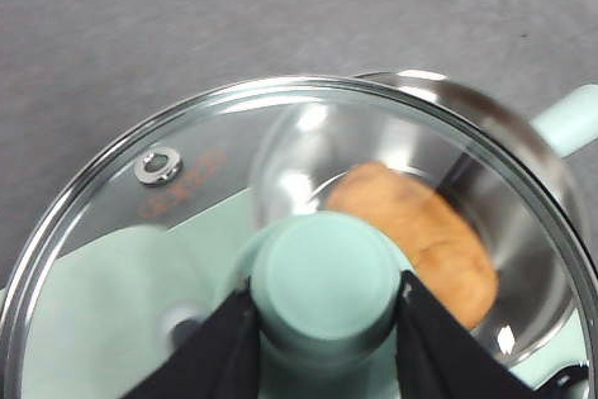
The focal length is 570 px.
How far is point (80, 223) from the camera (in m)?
0.16
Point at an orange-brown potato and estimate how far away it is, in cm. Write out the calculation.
Location: (446, 251)
Opposite edges: (349, 172), (494, 297)
Size in the image = √((494 - 349)² + (297 - 172)²) = 191 px
Physical size ≈ 5.8 cm
Distance = focal length × physical size / size in the image = 570 × 5.8 / 191 = 17.3 cm
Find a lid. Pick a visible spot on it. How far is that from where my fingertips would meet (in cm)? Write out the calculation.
Where the fingertips would meet: pixel (332, 294), depth ≈ 12.3 cm
Lid: pixel (283, 181), depth ≈ 18.0 cm
Forward = object depth - fingertip depth = 18.0 - 12.3 = 5.7 cm
Right of the fingertips ≈ -1.5 cm
Down from the fingertips ≈ -2.2 cm
Total distance = √(forward² + right² + down²) = √(5.7² + (-1.5)² + (-2.2)²) = 6.3 cm
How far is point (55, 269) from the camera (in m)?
0.15
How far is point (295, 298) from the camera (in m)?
0.10
